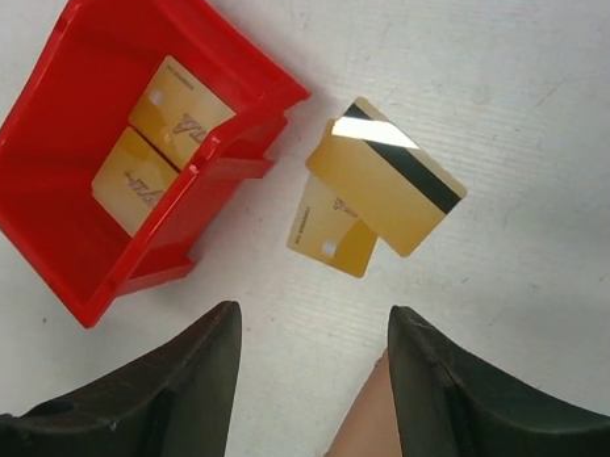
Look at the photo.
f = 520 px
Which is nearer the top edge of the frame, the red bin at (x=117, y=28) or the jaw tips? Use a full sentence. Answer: The red bin at (x=117, y=28) is closer to the top edge than the jaw tips.
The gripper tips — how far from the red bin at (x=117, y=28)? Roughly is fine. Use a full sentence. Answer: Measured from the fingertips, the red bin at (x=117, y=28) is 240 mm away.
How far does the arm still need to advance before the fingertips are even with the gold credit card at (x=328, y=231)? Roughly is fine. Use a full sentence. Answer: Projected onto the approach axis, the distance from the fingertips to the gold credit card at (x=328, y=231) comes to 135 mm.
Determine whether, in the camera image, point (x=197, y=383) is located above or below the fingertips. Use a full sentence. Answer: Point (x=197, y=383) appears below the fingertips in the camera image.
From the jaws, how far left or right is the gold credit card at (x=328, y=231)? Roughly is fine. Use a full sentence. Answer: Measured left/right from the fingertips, the gold credit card at (x=328, y=231) sits 6 mm to the right.
